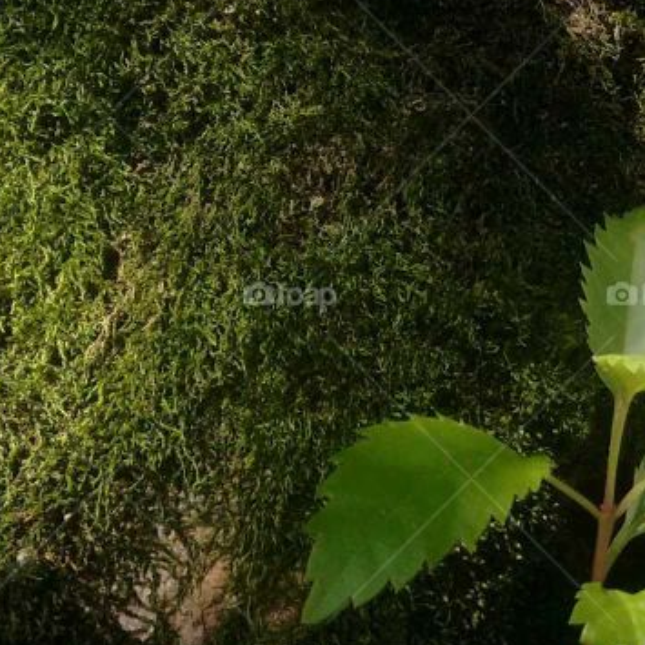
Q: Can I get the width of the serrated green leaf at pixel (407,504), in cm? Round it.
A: 3 cm.
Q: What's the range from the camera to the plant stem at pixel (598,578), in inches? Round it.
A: 22 in.
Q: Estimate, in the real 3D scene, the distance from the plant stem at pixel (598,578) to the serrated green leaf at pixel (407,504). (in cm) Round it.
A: 6 cm.
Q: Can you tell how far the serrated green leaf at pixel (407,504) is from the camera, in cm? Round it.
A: 52 cm.
